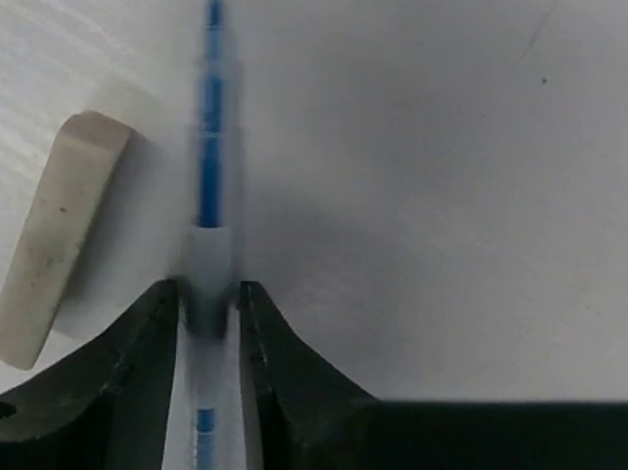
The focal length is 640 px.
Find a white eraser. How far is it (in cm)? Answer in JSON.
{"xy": [92, 139], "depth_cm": 11.8}
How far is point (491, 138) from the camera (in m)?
0.134
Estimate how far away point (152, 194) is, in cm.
13.8
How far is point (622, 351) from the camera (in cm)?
15.5
